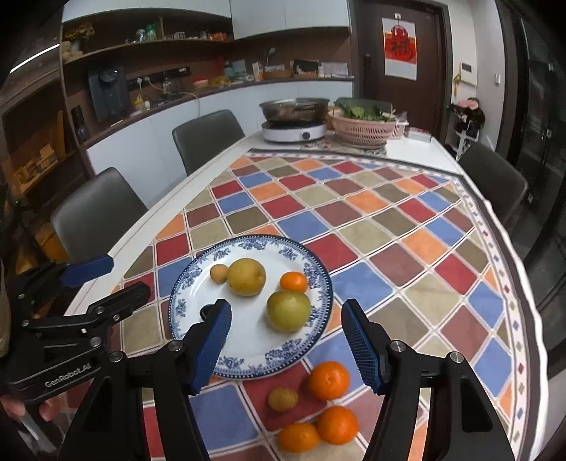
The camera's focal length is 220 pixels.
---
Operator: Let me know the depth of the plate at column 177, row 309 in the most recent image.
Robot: about 10.2 inches
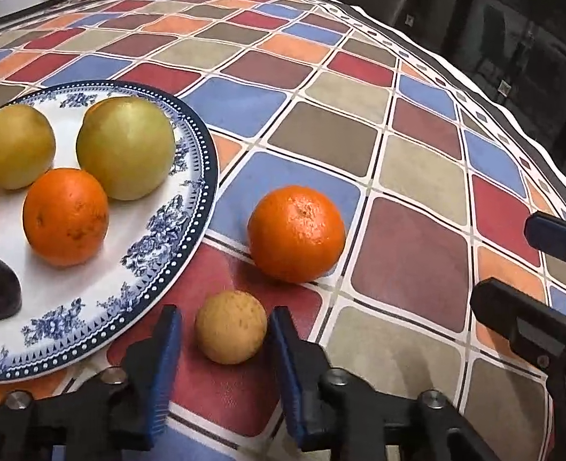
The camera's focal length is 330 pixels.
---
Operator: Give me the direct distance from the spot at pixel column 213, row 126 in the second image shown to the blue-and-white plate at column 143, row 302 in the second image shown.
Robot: about 5.3 inches
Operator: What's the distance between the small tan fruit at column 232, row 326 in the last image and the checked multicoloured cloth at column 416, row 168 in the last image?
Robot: about 6.8 inches
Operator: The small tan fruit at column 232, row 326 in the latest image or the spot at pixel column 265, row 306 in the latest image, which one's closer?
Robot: the small tan fruit at column 232, row 326 in the latest image
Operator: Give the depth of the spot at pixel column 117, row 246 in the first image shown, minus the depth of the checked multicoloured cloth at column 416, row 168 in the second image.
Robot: 6.9 inches
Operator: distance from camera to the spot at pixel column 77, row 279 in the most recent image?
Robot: about 4.7 inches
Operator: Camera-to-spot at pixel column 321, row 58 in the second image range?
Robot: about 12.4 inches
